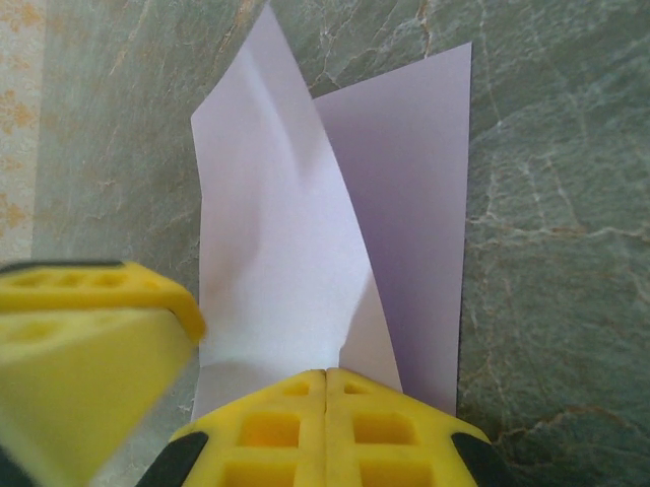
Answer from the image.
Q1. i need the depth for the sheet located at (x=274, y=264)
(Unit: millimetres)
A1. 121

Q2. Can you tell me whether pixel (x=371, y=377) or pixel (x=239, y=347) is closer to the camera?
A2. pixel (x=371, y=377)

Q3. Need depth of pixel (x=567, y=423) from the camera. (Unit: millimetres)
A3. 63

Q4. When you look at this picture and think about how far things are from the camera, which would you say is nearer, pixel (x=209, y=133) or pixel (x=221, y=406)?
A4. pixel (x=221, y=406)

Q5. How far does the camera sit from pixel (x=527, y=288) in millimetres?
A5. 69

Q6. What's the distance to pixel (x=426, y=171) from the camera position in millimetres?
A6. 85

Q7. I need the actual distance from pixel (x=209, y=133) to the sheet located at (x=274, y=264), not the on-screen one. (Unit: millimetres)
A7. 72

